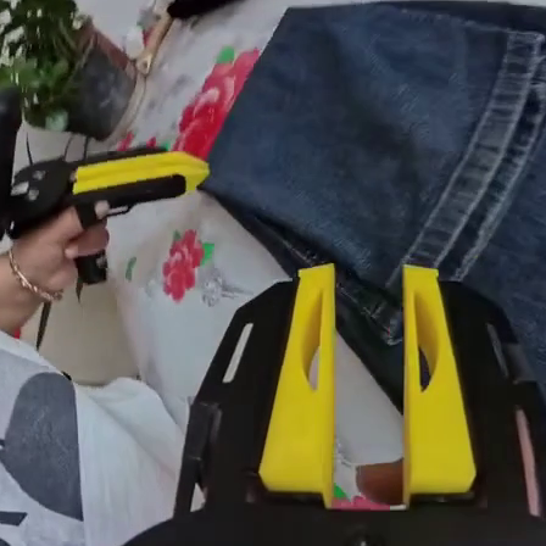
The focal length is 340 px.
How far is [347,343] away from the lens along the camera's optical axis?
22.1cm

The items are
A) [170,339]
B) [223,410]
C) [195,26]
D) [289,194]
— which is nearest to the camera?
[223,410]

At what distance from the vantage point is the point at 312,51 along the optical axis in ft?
0.887

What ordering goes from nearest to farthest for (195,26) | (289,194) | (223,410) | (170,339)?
(223,410) → (289,194) → (170,339) → (195,26)

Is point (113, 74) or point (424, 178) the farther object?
point (113, 74)

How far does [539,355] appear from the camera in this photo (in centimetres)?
12.7

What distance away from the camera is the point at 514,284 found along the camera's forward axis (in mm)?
143

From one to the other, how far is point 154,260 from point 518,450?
43.1cm

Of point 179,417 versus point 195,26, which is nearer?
point 179,417

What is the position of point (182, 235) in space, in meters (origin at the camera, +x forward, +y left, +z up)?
(0.396, 0.107, 0.043)

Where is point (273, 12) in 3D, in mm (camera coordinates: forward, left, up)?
(394, 18, 353)

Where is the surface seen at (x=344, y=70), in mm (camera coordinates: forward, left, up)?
(245, -51, 165)

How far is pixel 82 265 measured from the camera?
299mm

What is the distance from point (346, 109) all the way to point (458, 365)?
22.4 centimetres

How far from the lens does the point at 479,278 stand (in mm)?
157

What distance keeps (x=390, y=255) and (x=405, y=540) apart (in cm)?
17.1

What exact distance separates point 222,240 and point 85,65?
1.672 ft

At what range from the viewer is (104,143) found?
2.312ft

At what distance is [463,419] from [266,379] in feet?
0.154

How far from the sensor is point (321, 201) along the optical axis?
24.2 centimetres

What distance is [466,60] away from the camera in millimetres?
175

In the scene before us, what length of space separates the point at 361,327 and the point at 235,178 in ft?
0.586

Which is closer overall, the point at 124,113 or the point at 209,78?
the point at 209,78
